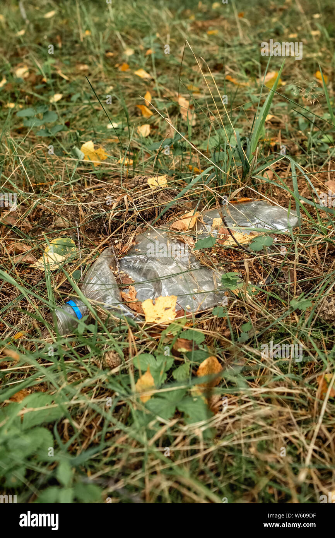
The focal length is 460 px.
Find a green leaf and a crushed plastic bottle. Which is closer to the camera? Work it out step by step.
Green leaf: pixel (38, 412), depth ≈ 40.6 cm
Crushed plastic bottle: pixel (168, 265), depth ≈ 53.1 cm
Depths: 40.6 < 53.1
Answer: green leaf
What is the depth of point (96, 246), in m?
0.559
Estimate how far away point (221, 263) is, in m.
0.516
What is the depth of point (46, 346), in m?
0.468
